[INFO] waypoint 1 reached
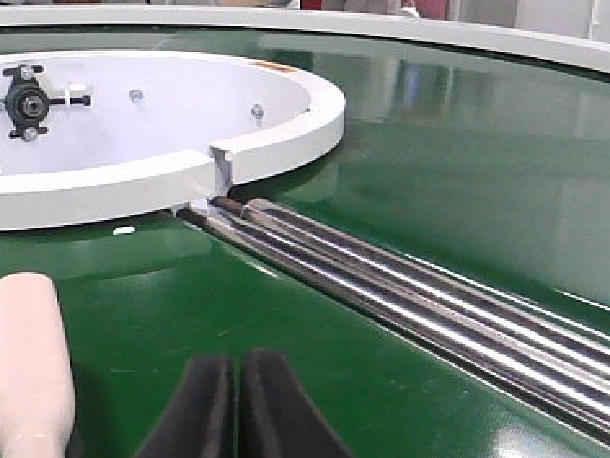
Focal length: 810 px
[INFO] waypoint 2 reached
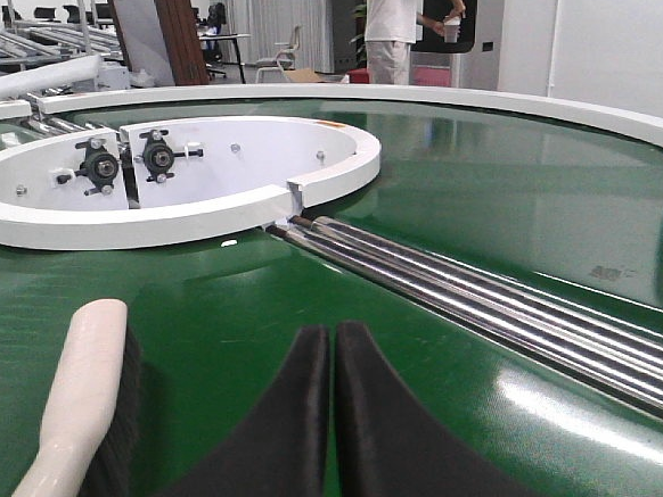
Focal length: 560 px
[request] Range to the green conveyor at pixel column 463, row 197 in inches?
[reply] 30.7
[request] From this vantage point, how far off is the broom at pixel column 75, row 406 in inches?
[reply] 11.9
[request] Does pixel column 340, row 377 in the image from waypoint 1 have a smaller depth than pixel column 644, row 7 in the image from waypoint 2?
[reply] Yes
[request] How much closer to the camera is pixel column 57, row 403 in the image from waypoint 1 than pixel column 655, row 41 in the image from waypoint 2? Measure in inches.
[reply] 104.0
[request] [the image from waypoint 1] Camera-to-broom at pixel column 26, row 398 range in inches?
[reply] 12.8
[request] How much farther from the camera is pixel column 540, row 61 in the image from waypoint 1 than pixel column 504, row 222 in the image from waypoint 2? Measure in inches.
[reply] 26.5
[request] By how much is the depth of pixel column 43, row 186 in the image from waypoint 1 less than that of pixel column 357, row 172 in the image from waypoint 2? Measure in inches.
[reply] 6.4
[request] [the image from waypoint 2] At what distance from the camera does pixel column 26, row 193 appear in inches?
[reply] 36.0
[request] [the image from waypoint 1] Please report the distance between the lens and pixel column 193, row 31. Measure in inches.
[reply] 63.3
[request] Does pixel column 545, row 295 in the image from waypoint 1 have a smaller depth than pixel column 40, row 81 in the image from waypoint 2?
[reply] Yes
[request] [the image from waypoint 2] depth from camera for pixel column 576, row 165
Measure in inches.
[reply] 35.7
